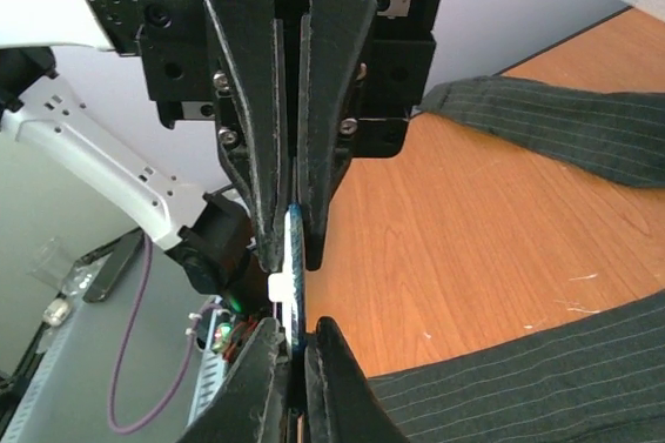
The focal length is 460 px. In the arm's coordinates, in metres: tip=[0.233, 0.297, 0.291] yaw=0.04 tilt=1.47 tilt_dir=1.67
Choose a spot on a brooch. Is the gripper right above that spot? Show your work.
Brooch: pixel (295, 257)
Spot straight below the gripper: (299, 335)
Offset right in the picture ≈ 0.007 m
Offset up in the picture ≈ 0.007 m
Picture right, in the arm's axes = (cos(yaw), sin(yaw)) = (cos(0.04), sin(0.04)) = (0.999, 0.040)
Picture up, in the arm's axes = (-sin(yaw), cos(yaw)) = (-0.040, 0.999)
Move = offset right × picture right + offset up × picture up = 0.007 × (0.999, 0.040) + 0.007 × (-0.040, 0.999) = (0.007, 0.007) m
New position = tip + move = (0.233, 0.297) + (0.007, 0.007) = (0.240, 0.304) m
Distance to move = √(0.007² + 0.007²) = 0.010 m
Lined up (within 0.02 m)? 0.010 < 0.02, so yes
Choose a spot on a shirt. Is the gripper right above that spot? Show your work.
Shirt: pixel (551, 393)
Spot straight below the gripper: (299, 335)
Offset right in the picture ≈ 0.039 m
Offset up in the picture ≈ 0.117 m, after correcting for the viewing angle (in raw pixels, the point is below the landing spot)
Picture right, in the arm's axes = (cos(yaw), sin(yaw)) = (cos(0.04), sin(0.04)) = (0.999, 0.040)
Picture up, in the arm's axes = (-sin(yaw), cos(yaw)) = (-0.040, 0.999)
Move = offset right × picture right + offset up × picture up = 0.039 × (0.999, 0.040) + 0.117 × (-0.040, 0.999) = (0.034, 0.118) m
New position = tip + move = (0.233, 0.297) + (0.034, 0.118) = (0.267, 0.415) m
Distance to move = √(0.034² + 0.118²) = 0.123 m
Lined up (within 0.02 m)? 0.123 ≥ 0.02, so no
